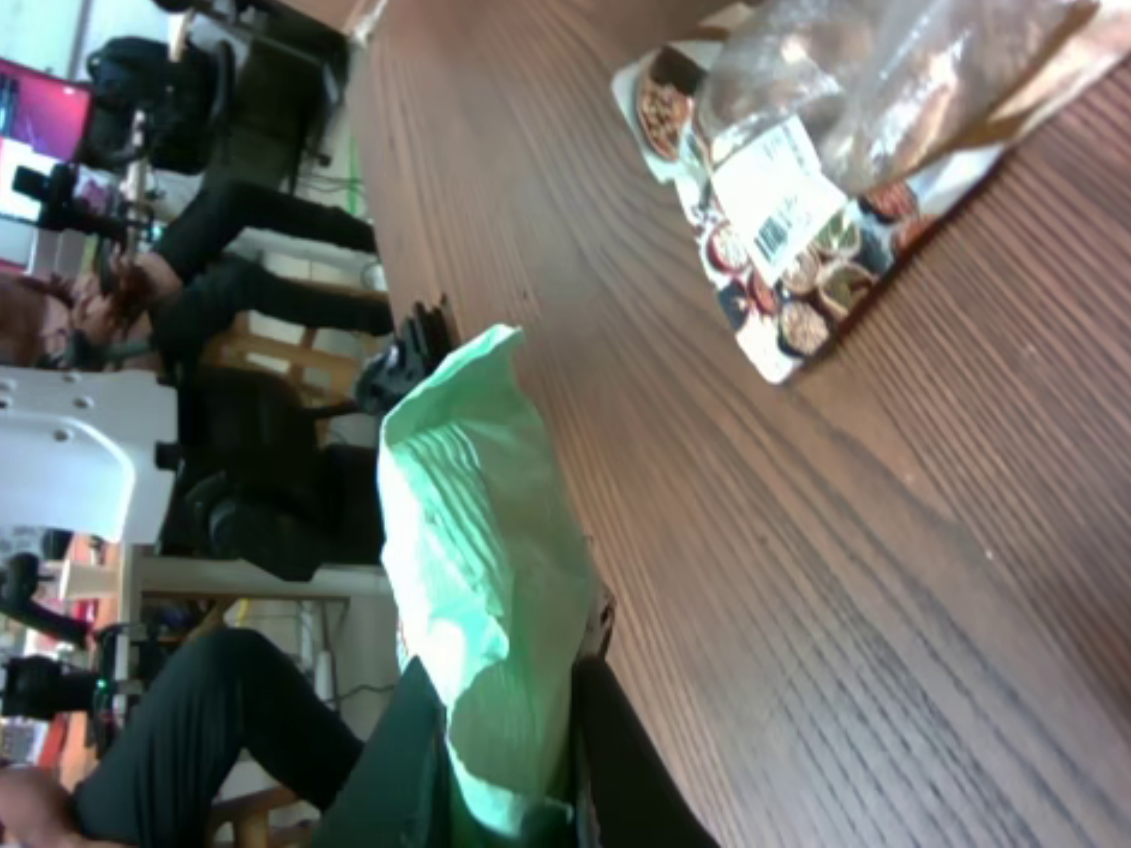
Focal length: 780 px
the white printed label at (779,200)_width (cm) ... 3
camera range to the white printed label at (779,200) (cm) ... 26
